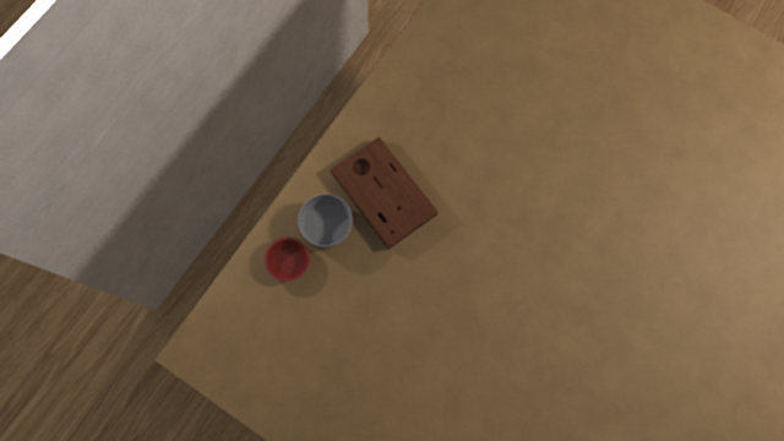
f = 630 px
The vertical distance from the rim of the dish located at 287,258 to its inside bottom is 1.7 centimeters.
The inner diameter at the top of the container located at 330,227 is 8.7 centimeters.
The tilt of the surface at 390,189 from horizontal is 0°.
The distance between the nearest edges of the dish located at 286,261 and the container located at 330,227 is 0.8 centimeters.
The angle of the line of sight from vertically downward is 15°.
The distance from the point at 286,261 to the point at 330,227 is 9.5 centimeters.
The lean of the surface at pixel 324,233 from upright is 90°.
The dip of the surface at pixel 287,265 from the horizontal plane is 0°.
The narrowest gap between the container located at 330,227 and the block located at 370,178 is 1.7 centimeters.
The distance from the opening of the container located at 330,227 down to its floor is 3.6 centimeters.
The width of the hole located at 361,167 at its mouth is 3.1 centimeters.
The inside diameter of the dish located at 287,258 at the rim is 6.6 centimeters.
